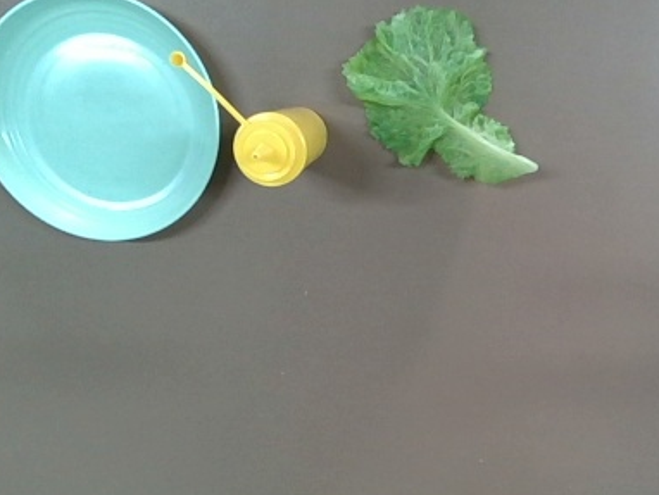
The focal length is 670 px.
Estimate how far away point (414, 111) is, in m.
0.546
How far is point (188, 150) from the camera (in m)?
0.562
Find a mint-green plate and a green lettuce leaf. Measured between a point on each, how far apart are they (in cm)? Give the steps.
Mint-green plate: pixel (99, 133), depth ~ 56.0 cm
Green lettuce leaf: pixel (421, 78), depth ~ 53.9 cm
Gap across the image ~ 27.5 cm
Depth gap = 56.0 - 53.9 = 2.1 cm
Distance = sqrt(gap across the image**2 + depth gap**2) = sqrt(27.5**2 + 2.1**2) = 27.6 cm
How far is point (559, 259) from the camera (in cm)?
60.5
